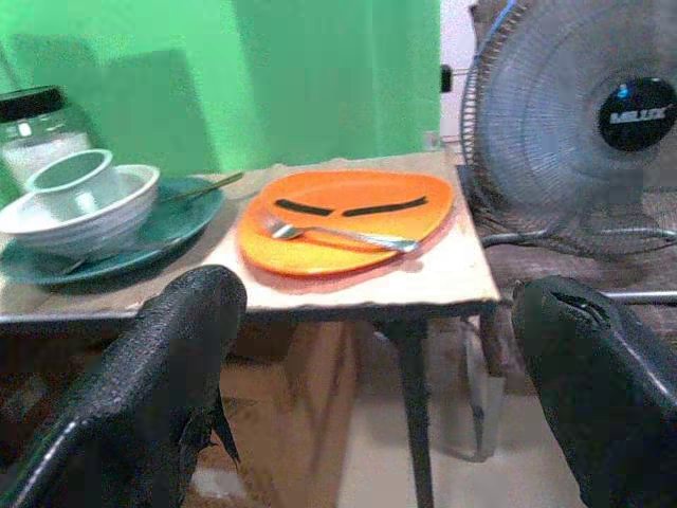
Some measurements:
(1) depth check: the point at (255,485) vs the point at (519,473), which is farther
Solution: point at (519,473)
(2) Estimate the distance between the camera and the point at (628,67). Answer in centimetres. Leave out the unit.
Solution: 56.1
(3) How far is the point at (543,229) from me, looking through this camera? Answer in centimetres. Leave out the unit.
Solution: 81.4
